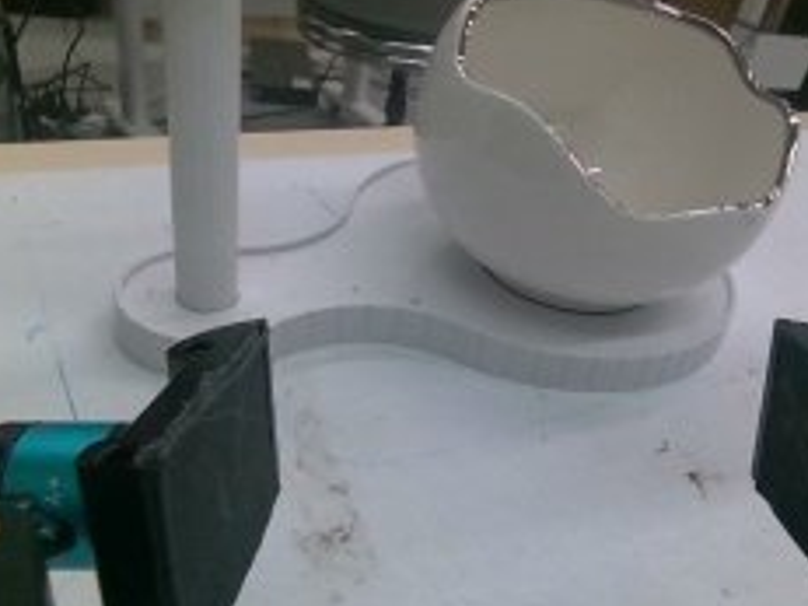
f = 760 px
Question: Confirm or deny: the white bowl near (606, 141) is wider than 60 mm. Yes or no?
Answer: yes

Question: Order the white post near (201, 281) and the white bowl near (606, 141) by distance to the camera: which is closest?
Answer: white post

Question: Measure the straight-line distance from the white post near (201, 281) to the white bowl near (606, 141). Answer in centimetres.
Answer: 18.6

